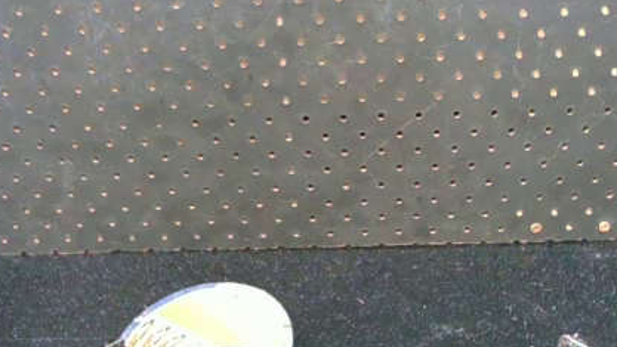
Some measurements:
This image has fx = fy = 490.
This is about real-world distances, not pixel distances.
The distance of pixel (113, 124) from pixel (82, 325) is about 13.8 centimetres.
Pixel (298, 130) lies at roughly 34.2 centimetres from the camera.
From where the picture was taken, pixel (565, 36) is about 30.1 centimetres away.
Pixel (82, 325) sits 32.2 centimetres from the camera.
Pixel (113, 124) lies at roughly 35.4 centimetres from the camera.
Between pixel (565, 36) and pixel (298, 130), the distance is 18.5 centimetres.
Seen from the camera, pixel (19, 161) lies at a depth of 37.2 centimetres.
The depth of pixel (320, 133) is 34.1 centimetres.
